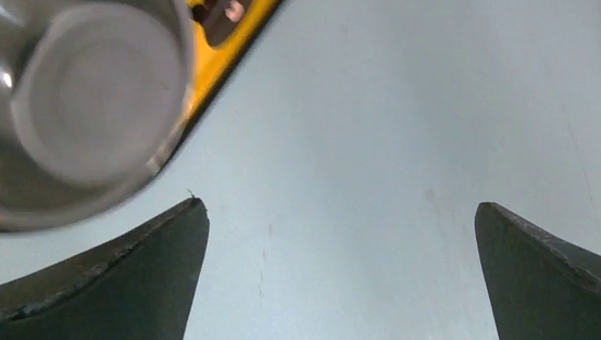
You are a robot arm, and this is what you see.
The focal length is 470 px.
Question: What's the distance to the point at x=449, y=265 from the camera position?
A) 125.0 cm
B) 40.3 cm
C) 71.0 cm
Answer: B

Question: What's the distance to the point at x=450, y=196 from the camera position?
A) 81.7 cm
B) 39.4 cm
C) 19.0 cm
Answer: B

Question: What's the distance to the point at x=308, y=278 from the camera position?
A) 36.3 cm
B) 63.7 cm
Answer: A

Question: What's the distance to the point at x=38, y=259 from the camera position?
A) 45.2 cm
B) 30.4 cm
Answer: B

